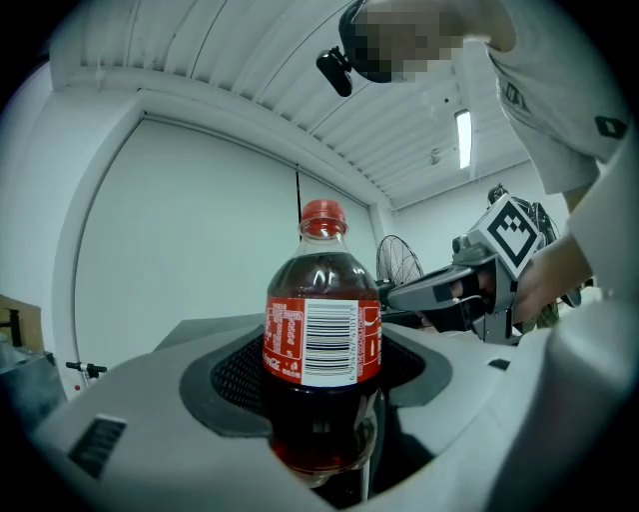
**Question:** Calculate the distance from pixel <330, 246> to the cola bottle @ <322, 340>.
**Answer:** 5.5 cm.

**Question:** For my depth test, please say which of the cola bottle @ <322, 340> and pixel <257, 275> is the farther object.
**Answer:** Pixel <257, 275>.

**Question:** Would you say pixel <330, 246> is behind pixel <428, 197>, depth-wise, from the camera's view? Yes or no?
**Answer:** No.

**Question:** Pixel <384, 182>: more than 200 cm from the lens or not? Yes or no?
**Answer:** Yes.

